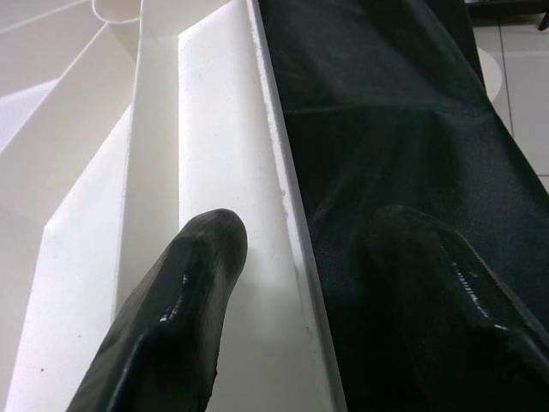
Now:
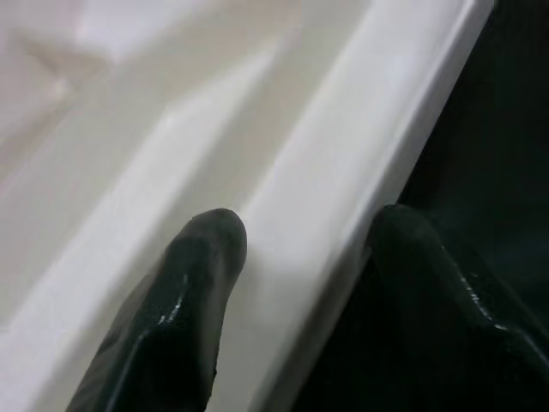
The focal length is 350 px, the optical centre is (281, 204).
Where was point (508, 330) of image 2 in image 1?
on the gripper
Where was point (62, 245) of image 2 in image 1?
out of view
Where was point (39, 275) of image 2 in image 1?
out of view
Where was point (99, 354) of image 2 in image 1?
on the gripper
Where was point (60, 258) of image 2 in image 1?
out of view
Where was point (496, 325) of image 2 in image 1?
on the gripper
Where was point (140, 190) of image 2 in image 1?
out of view
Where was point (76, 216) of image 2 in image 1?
out of view
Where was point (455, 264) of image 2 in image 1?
on the gripper
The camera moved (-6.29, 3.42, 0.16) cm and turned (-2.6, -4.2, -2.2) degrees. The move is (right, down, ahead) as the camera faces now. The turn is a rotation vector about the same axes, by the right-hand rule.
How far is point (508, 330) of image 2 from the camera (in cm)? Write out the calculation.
Match in image 1: it moves with the camera, so can't triangulate
Depth by eye ~ 5.5 cm
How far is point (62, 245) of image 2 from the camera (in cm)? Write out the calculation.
Match in image 1: out of view, so can't triangulate
Depth by eye ~ 15.6 cm
